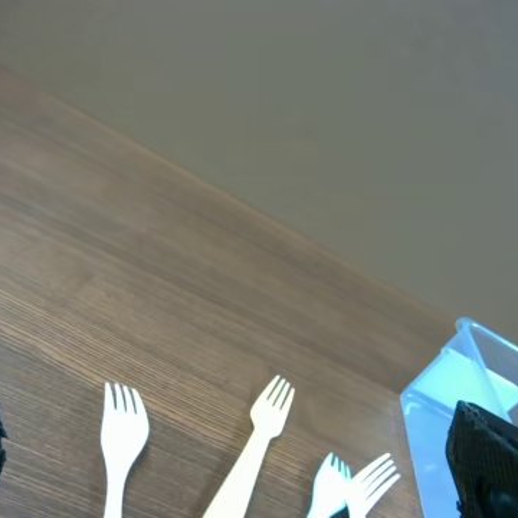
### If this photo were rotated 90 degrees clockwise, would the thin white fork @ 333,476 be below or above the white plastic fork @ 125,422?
below

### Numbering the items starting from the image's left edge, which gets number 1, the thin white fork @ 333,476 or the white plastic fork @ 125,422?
the white plastic fork

